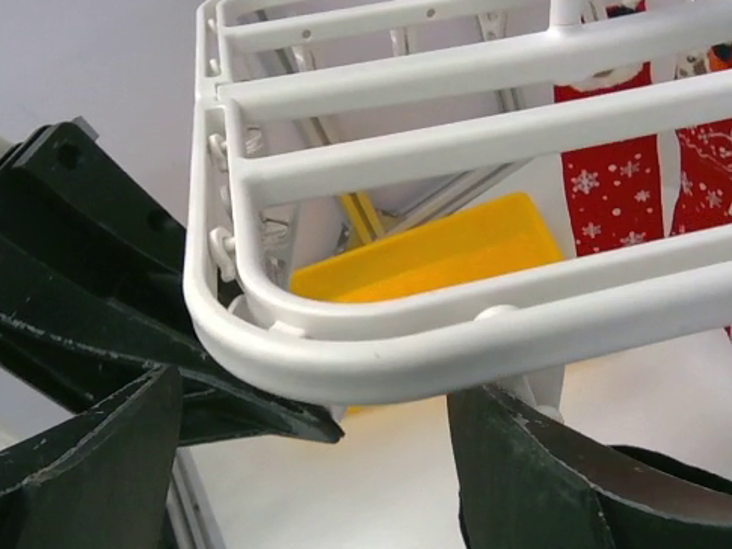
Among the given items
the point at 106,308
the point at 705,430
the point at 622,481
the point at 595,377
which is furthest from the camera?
the point at 595,377

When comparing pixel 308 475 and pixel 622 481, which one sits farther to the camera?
pixel 308 475

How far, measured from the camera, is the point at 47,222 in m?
0.179

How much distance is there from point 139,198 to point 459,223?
663 millimetres

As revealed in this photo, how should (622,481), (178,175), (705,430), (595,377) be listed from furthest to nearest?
(178,175), (595,377), (705,430), (622,481)

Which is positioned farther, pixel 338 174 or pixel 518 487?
pixel 338 174

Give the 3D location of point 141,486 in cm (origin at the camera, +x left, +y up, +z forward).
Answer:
(4.3, -4.1, 10.9)

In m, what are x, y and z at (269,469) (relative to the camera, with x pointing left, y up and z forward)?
(0.114, -0.229, 0.679)

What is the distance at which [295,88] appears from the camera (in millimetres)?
243

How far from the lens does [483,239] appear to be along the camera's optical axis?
83.3 cm

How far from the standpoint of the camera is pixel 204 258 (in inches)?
5.74

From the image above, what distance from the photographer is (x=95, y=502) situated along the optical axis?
0.087 m

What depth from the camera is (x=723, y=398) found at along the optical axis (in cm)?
55.5

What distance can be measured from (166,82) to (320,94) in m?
0.548

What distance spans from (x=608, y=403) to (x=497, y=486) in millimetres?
538

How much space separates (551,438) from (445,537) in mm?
497

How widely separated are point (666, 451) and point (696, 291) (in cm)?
48.5

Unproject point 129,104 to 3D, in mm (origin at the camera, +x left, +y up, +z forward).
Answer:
(288, 206, 707)

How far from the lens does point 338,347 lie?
0.110 meters

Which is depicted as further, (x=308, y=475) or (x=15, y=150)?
(x=308, y=475)

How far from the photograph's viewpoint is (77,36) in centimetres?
65.4

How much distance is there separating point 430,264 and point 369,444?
0.293m

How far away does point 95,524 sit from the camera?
0.286 feet
